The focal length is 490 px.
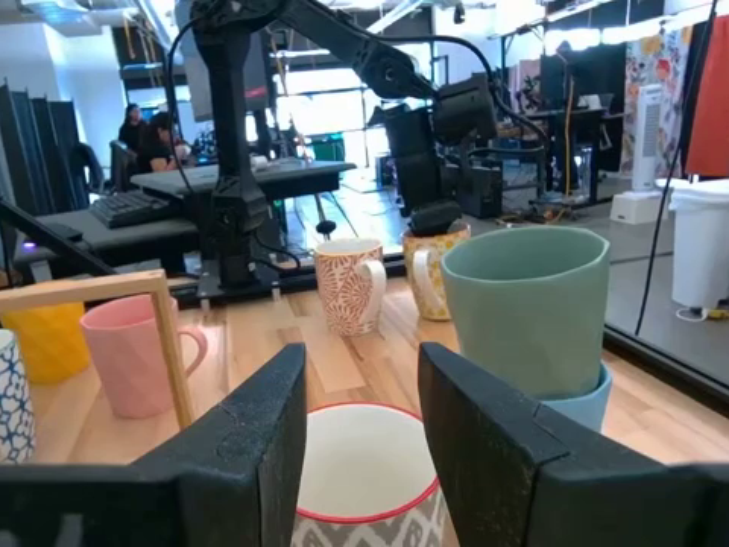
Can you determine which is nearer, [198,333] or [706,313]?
[198,333]

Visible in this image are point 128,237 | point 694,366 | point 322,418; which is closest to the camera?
point 322,418

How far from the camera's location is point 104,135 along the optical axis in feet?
14.85

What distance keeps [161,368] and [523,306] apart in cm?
33.5

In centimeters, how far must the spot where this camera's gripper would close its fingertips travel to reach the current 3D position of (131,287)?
24.0

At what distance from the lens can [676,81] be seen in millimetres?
4171

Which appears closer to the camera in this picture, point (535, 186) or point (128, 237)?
point (128, 237)

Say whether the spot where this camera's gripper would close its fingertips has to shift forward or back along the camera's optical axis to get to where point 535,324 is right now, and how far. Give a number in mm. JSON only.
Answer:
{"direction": "forward", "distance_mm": 151}

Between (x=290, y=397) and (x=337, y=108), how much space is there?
5007 millimetres

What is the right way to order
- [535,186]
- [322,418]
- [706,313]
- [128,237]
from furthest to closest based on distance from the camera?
1. [535,186]
2. [706,313]
3. [128,237]
4. [322,418]

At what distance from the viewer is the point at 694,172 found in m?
4.33

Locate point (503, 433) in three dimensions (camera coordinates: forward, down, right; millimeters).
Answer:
(70, 22, 19)

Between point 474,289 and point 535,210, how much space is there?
468.5 centimetres

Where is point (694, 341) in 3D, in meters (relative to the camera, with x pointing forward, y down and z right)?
(2.336, 0.304, 1.477)

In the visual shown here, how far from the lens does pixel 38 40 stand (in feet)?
13.62

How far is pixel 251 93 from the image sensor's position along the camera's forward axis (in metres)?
1.11

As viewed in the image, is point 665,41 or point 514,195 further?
point 514,195

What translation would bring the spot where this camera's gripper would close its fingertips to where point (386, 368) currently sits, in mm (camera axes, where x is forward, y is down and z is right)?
(406, 79, 21)

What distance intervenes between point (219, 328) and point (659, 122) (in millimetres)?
4623

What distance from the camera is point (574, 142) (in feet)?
15.05

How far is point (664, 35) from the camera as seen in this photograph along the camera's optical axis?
4.21 meters

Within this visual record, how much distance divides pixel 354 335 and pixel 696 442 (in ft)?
1.11

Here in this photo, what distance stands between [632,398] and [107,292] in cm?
42.6

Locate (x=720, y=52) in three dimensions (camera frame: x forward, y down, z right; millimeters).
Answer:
(4059, -1712, 2747)

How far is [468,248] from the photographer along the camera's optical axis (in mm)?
312

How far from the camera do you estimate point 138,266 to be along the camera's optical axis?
3.292ft

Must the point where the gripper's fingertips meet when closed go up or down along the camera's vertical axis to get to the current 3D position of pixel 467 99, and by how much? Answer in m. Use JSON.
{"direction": "up", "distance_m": 0.217}
